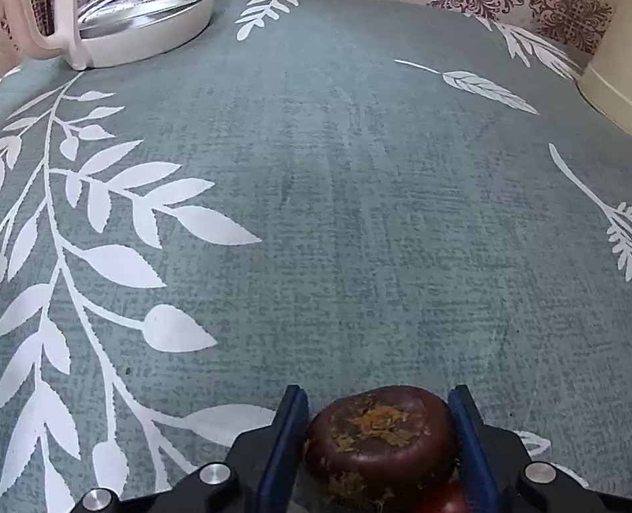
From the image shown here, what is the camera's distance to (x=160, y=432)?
0.384 feet

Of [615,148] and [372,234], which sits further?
[615,148]

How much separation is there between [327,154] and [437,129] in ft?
0.24

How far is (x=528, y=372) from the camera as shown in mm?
135

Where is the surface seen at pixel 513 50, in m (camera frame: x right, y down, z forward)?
(0.196, -0.223, 0.352)

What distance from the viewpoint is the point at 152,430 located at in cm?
11.7

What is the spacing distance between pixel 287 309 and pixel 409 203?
0.08 metres

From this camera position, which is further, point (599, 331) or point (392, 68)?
point (392, 68)

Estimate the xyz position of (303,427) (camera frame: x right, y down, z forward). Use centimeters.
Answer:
(-0.5, 4.9, 11.1)

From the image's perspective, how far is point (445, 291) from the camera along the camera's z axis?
0.516 ft

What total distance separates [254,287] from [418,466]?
0.297ft

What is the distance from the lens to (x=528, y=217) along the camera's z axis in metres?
0.19

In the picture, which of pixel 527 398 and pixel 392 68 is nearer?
pixel 527 398

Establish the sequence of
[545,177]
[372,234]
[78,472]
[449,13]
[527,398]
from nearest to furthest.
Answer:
[78,472], [527,398], [372,234], [545,177], [449,13]

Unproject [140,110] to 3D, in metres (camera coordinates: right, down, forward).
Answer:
(-0.112, -0.093, 0.231)

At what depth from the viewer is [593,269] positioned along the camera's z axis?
0.17 meters

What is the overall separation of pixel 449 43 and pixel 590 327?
0.954ft

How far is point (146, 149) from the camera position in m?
0.20

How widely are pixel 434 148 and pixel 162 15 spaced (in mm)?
256

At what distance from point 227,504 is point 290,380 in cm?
6.2

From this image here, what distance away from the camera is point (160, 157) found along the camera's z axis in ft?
0.66

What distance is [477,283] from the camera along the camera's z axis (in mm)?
161

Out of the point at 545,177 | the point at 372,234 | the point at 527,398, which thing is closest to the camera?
the point at 527,398
